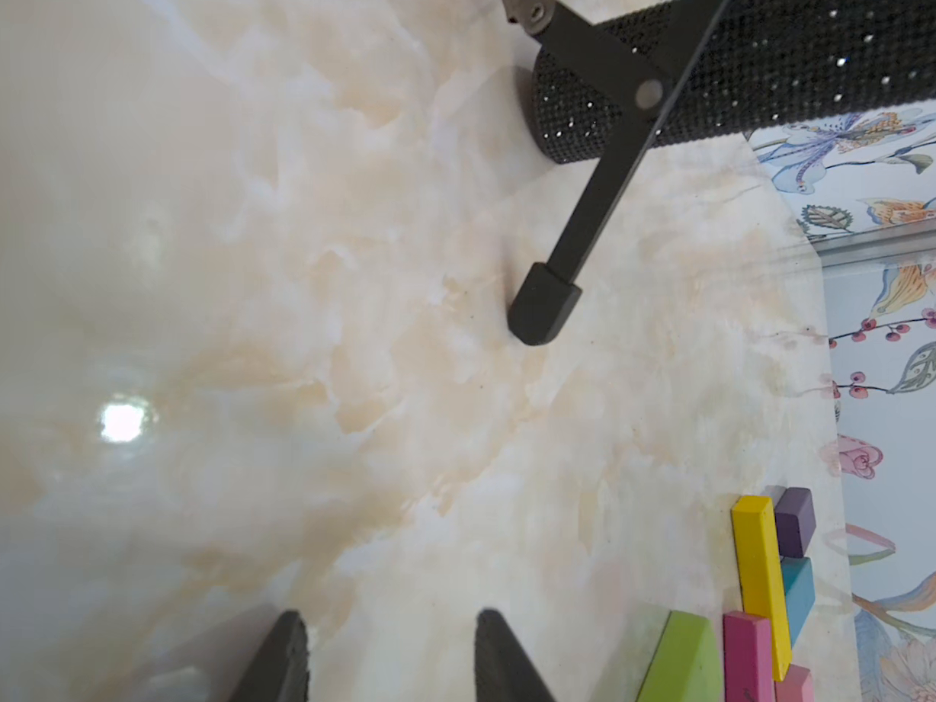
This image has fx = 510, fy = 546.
[INFO] forward gap from the fingertips along the approach axis to the magenta block seen at [748, 632]: 11.3 cm
[INFO] forward gap from the fingertips along the approach axis to the yellow block seen at [758, 556]: 14.9 cm
[INFO] the magenta block seen at [748, 632] offset from gripper (L/R): right by 18.3 cm
[INFO] the yellow block seen at [758, 556] horizontal side vs hand: right
